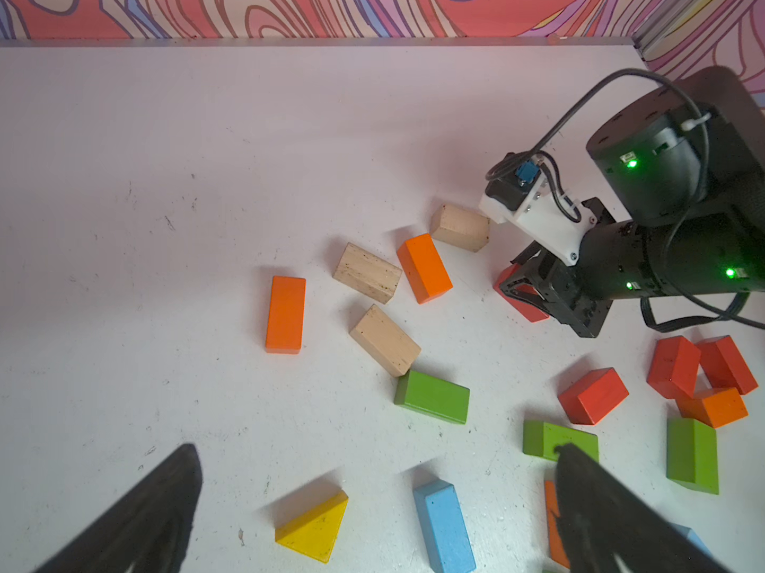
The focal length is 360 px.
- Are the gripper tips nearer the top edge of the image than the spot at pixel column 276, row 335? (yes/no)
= no
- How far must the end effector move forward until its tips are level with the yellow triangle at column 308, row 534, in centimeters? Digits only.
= 8.6
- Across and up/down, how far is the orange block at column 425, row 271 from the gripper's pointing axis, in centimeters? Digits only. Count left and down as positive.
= (-5.3, 8.2)
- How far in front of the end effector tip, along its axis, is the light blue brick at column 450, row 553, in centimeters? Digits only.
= 8.9
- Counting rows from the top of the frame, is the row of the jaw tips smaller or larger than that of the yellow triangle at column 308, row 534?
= smaller
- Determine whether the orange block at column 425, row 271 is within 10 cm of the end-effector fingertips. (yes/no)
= no
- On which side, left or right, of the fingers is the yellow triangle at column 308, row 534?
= left
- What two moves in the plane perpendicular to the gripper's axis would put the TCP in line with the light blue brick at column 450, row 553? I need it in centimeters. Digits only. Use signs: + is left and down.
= (-6.1, 22.8)
